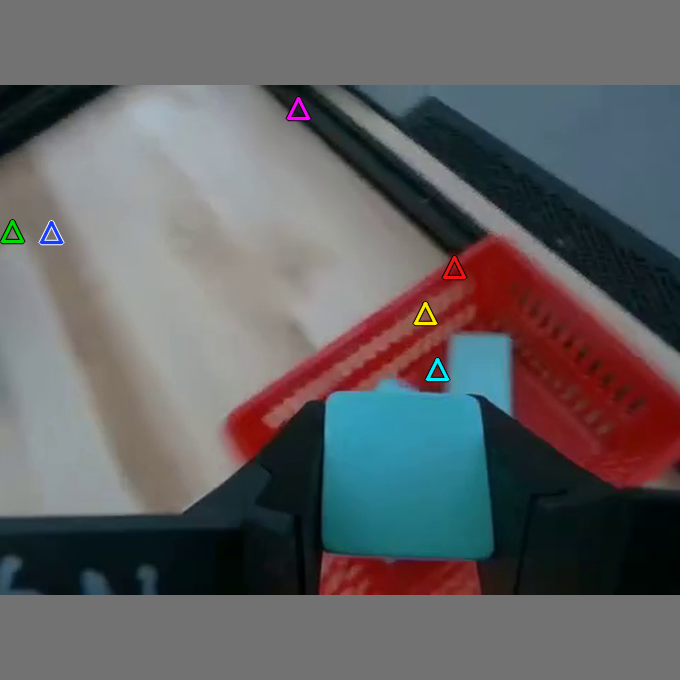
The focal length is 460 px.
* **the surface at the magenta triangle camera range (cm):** 36.1
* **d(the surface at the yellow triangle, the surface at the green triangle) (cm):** 35.6
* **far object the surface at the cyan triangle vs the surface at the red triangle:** surface at the cyan triangle
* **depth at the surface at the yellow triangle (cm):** 21.9
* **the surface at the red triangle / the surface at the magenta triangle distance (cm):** 23.0
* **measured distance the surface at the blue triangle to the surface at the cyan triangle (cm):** 32.2
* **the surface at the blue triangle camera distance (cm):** 36.2
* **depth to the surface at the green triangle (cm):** 37.3
